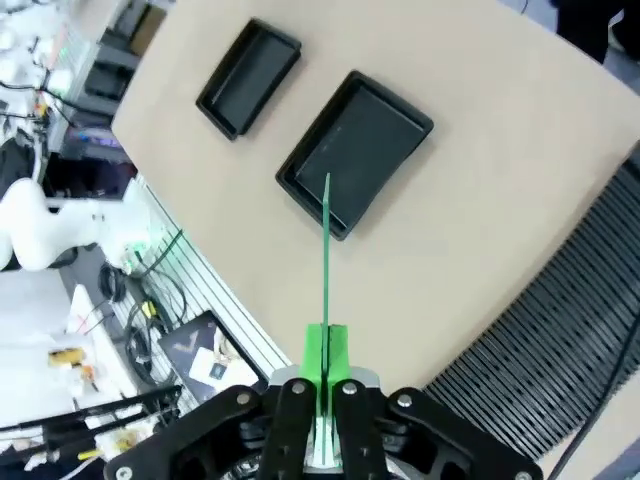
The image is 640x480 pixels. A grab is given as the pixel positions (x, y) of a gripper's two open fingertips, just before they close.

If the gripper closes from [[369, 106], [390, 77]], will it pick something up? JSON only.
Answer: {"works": true}

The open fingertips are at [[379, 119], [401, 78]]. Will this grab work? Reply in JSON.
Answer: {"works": true}

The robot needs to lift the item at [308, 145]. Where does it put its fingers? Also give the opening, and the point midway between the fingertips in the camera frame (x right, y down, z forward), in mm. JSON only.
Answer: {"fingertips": [[315, 111], [340, 136]], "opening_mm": 59, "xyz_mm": [11, -177, 480]}

